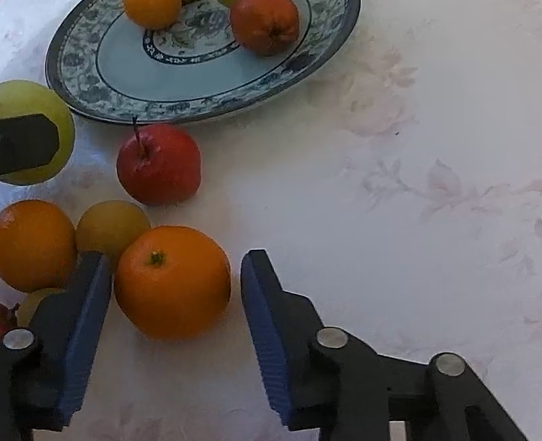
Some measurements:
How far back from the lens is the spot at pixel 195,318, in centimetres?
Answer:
11.2 centimetres
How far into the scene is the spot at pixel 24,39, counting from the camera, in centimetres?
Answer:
24.0 centimetres
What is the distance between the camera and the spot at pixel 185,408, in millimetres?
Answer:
118 millimetres
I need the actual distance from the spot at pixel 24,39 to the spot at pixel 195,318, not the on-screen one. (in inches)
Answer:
10.2 inches
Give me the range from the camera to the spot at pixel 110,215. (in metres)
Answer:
0.130 metres
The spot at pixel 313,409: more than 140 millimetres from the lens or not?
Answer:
no
